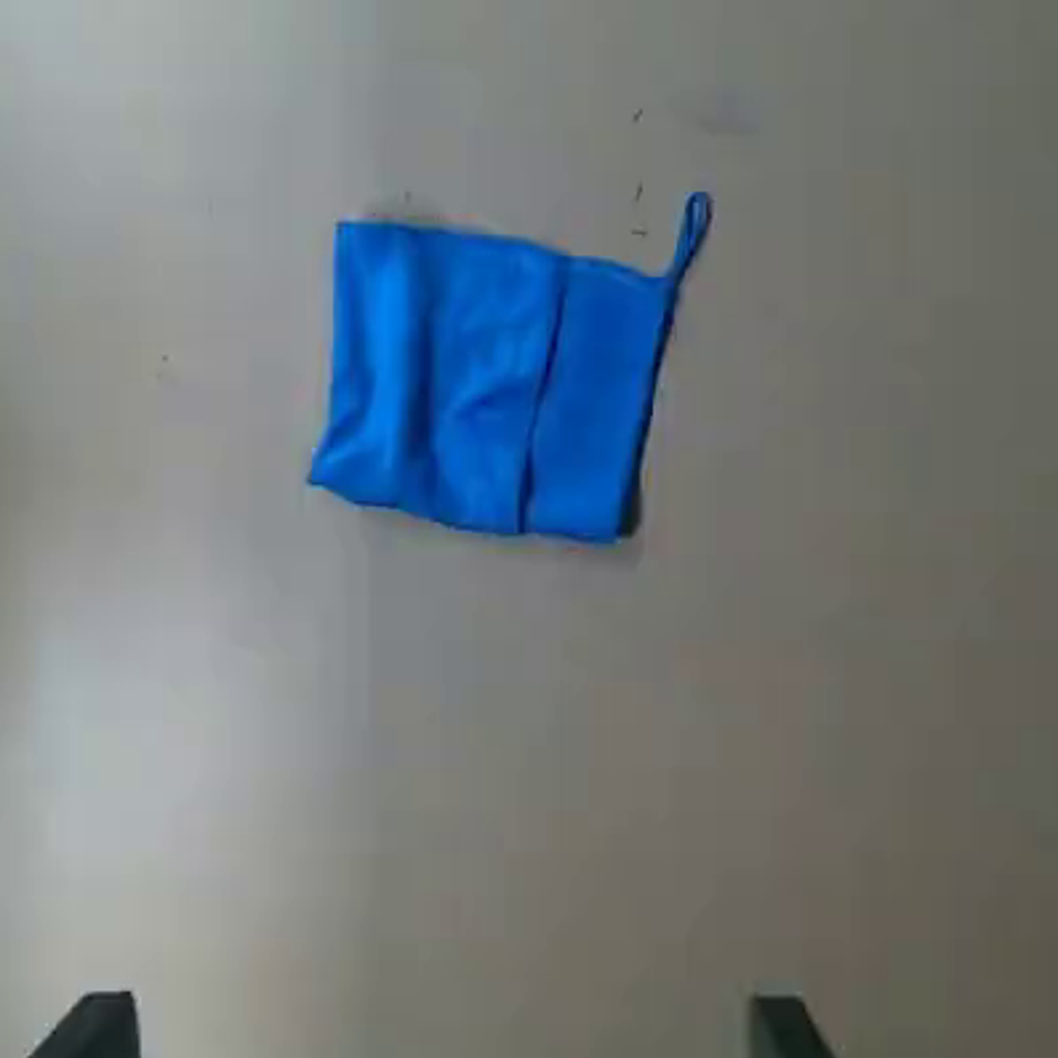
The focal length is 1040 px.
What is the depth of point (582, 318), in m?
0.537
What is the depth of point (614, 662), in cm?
57.7
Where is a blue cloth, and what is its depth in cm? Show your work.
Location: (494, 361)
Opposite edges: (333, 335), (657, 370)
Size in pixels = √((657 - 333)² + (370 - 335)²) = 326 px
Real size ≈ 17.0 cm
Depth = focal length · real size / size in pixels = 1040 · 17.0 / 326 = 54.2 cm
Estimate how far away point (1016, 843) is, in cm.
59.0
